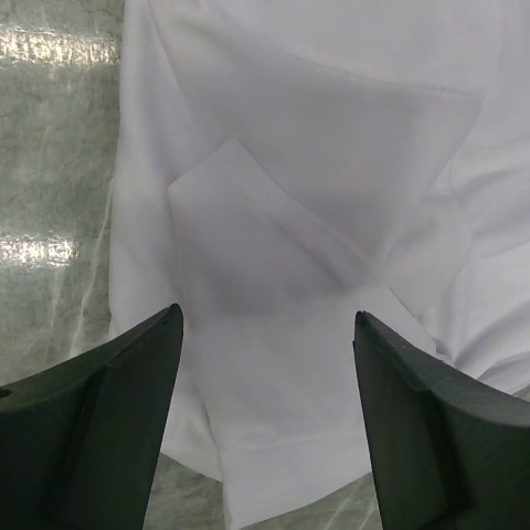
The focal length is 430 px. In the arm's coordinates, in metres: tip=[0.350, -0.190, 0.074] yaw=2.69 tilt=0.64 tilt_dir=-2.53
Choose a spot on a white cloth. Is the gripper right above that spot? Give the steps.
White cloth: pixel (416, 162)
Spot straight below the gripper: (228, 264)
Offset right in the image ≈ 0.096 m
Offset up in the image ≈ 0.045 m
Image right, in the arm's axes = (cos(yaw), sin(yaw)) = (cos(2.69), sin(2.69)) = (-0.900, 0.436)
Image up, in the arm's axes = (-sin(yaw), cos(yaw)) = (-0.436, -0.900)
Move = offset right × image right + offset up × image up = 0.096 × (-0.900, 0.436) + 0.045 × (-0.436, -0.900) = (-0.106, 0.001) m
Target = tip + move = (0.350, -0.190) + (-0.106, 0.001) = (0.244, -0.189) m
Distance to move = √((-0.106)² + 0.001²) = 0.106 m
Lined up (within 0.02 m)? 0.106 ≥ 0.02, so no
